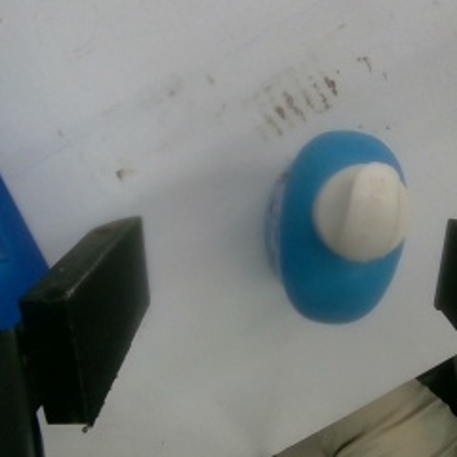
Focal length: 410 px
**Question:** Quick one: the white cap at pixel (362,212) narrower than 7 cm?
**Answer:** yes

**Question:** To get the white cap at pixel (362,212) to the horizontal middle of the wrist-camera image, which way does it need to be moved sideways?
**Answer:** left

